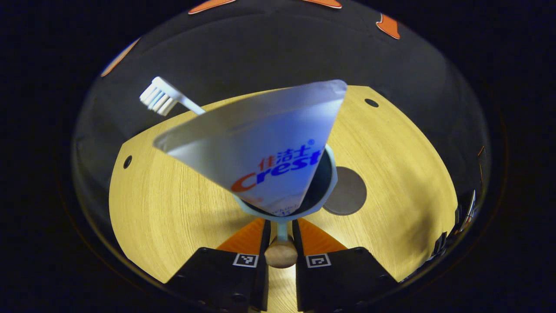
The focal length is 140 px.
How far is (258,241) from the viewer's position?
8.9cm

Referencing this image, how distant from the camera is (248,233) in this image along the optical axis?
99 millimetres
